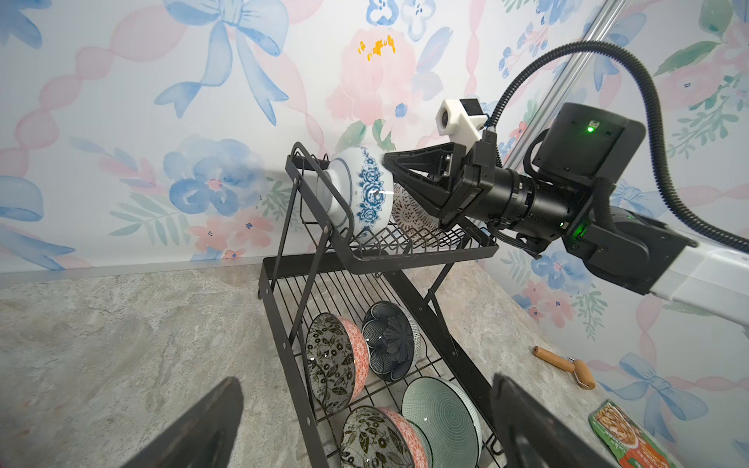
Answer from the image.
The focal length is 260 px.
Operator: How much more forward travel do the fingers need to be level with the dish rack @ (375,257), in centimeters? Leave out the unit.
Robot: 14.8
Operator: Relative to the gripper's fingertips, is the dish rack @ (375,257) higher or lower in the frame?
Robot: higher
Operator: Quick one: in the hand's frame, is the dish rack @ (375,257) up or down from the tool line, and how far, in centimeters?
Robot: 3.7 down
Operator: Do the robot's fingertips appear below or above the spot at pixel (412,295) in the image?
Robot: below
